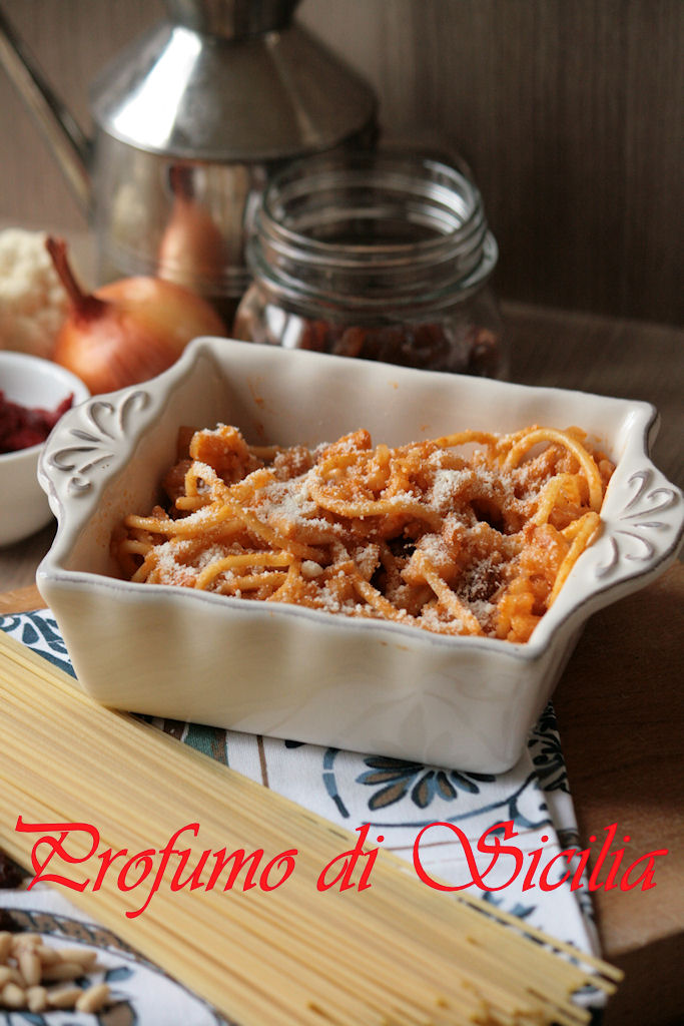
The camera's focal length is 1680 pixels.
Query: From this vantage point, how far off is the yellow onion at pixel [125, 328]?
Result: I'd say 73.0 centimeters.
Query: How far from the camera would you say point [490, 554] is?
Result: Close to 57.0 centimeters.
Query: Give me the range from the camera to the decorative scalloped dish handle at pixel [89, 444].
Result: Approximately 58.3 centimeters.
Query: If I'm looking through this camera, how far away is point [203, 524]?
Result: That's 57.0 centimeters.
